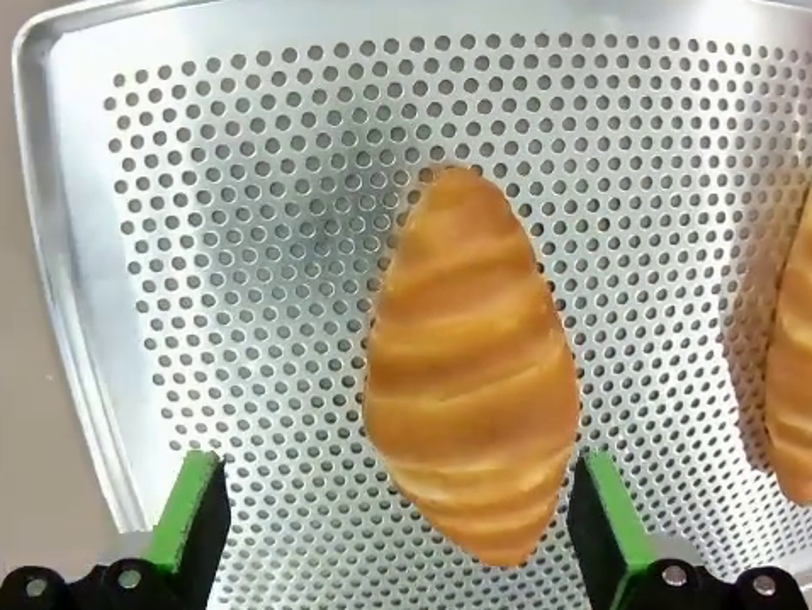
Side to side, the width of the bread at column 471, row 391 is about 64 mm.
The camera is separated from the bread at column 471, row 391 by 172 mm.
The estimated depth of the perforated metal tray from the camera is 188 mm.
